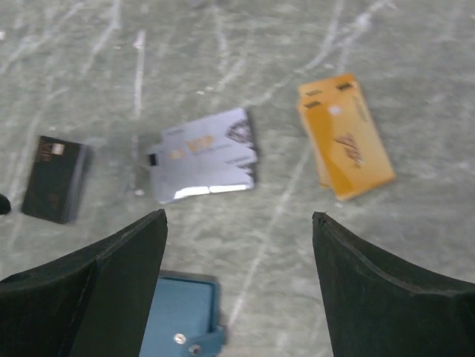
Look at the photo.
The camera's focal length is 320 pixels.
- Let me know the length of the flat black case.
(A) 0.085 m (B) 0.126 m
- A
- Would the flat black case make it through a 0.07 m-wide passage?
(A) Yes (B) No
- A
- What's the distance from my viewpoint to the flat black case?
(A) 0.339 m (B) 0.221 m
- A
